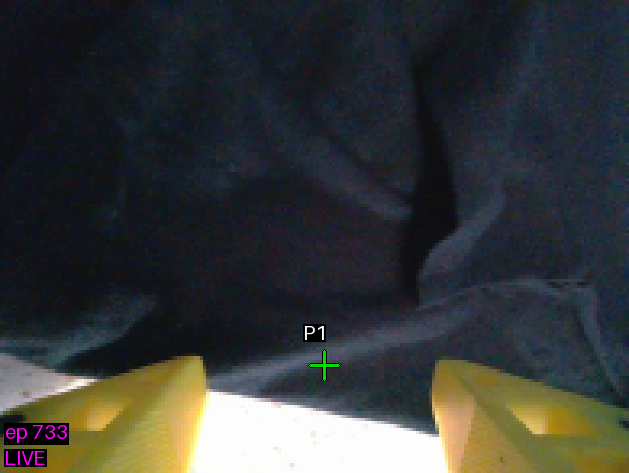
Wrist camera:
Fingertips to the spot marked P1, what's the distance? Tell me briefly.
Roughly 4.9 centimetres.
